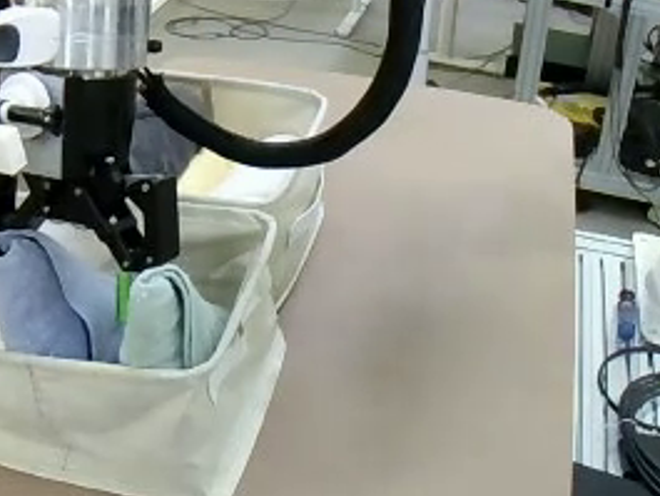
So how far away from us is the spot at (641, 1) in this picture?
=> About 8.4 ft.
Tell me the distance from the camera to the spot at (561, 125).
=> About 4.0 ft.
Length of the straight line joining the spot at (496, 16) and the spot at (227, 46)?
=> About 4.3 ft.
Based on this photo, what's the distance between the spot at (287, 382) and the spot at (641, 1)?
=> About 7.3 ft.
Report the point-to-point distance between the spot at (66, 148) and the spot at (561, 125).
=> About 2.8 ft.
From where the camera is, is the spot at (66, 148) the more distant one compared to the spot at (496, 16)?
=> No.
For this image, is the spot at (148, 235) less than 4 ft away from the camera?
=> Yes.
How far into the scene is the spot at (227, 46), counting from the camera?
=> About 12.6 ft.
